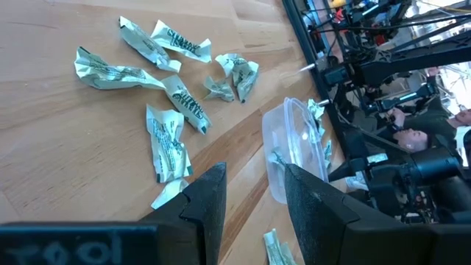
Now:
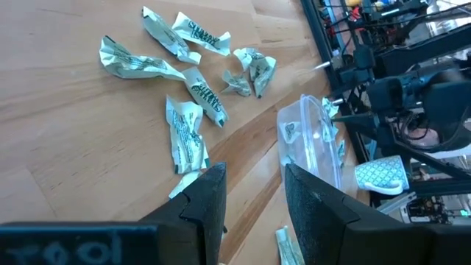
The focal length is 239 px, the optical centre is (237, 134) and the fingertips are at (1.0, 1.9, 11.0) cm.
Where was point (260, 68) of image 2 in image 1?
[243, 73]
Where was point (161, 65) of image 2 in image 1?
[140, 75]
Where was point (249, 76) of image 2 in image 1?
[232, 81]
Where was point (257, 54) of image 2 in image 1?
[240, 59]
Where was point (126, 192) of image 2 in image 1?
[105, 204]
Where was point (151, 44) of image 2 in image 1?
[129, 54]
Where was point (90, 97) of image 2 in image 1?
[66, 110]
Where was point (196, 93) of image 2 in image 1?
[177, 101]
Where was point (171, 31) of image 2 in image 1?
[149, 40]
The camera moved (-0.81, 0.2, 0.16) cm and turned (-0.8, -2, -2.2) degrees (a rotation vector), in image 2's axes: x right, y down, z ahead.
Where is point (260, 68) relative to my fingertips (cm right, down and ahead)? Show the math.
Match in image 1: (243, 73)
Lens distortion: small
Corrected for the turn = (243, 73) rotated by (0.8, 2, 2.2) degrees = (254, 70)
Shift in x = 254 - 260 = -6 px, too small to triangulate
Depth ≈ 30.8 cm
Right of the camera = (x - centre x) × depth / focal length = (260 - 237) × 30.8 / 239 = 3.0 cm
Down from the camera = (y - centre y) × depth / focal length = (68 - 134) × 30.8 / 239 = -8.5 cm
Offset = (right, down, depth) - fingertips = (3.0, -8.5, 30.8) - (1.0, 1.9, 11.0) = (2.0, -10.4, 19.8) cm
If I closed now, would that point be between the fingertips? no
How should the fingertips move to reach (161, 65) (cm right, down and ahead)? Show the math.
Match in image 1: (140, 75)
Lens distortion: small
Corrected for the turn = (140, 75) rotated by (0.8, 2, 2.2) degrees = (152, 69)
Shift in x = 152 - 161 = -9 px, too small to triangulate
Depth ≈ 17.5 cm
Right of the camera = (x - centre x) × depth / focal length = (161 - 237) × 17.5 / 239 = -5.6 cm
Down from the camera = (y - centre y) × depth / focal length = (65 - 134) × 17.5 / 239 = -5.1 cm
Offset = (right, down, depth) - fingertips = (-5.6, -5.1, 17.5) - (1.0, 1.9, 11.0) = (-6.6, -7.0, 6.5) cm
If I closed now, would that point be between the fingertips? no
